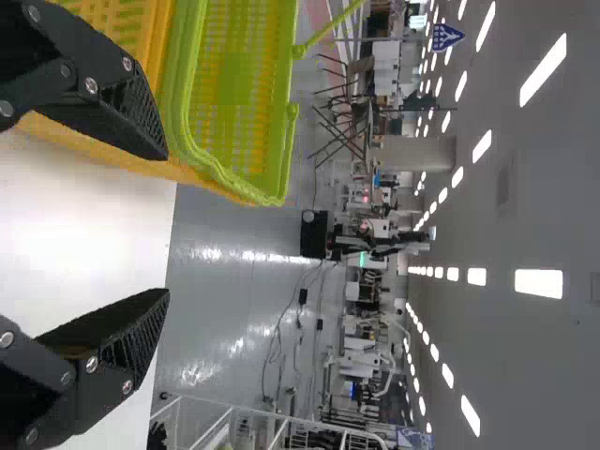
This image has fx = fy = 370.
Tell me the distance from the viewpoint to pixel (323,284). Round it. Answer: 21 feet
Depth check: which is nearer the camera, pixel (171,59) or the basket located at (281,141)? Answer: pixel (171,59)
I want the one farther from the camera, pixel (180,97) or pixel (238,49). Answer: pixel (238,49)
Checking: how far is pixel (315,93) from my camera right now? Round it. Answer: 16 feet
